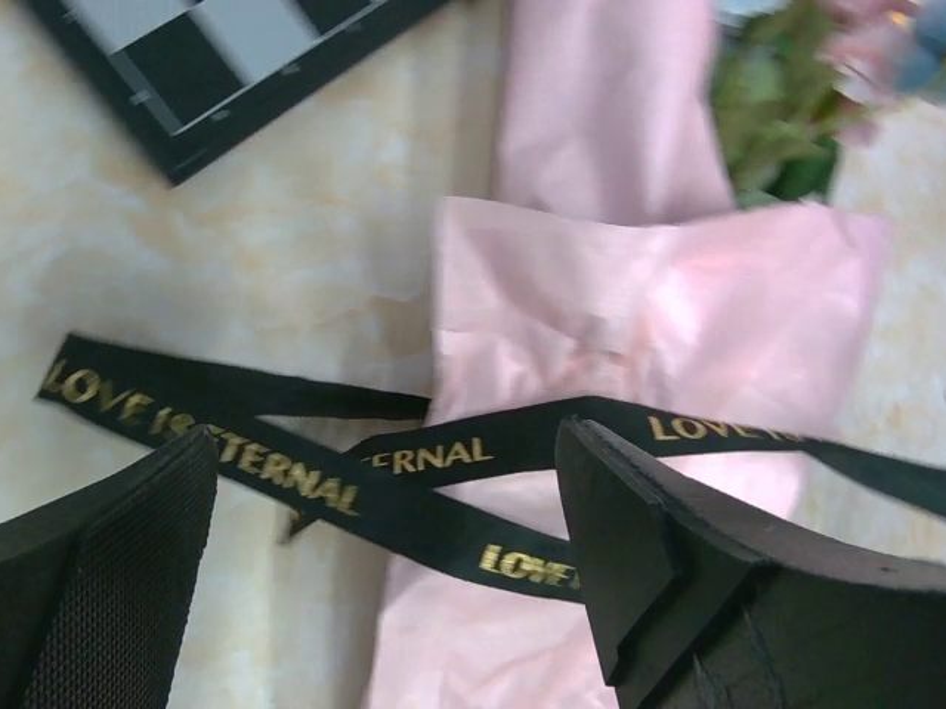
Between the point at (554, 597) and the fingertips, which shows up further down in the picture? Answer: the point at (554, 597)
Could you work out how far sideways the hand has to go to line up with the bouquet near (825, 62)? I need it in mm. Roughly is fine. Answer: 183 right
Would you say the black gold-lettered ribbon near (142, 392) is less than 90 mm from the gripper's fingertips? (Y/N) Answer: N
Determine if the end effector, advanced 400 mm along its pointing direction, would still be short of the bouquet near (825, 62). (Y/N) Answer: N
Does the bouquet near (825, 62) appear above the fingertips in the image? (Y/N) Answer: Y
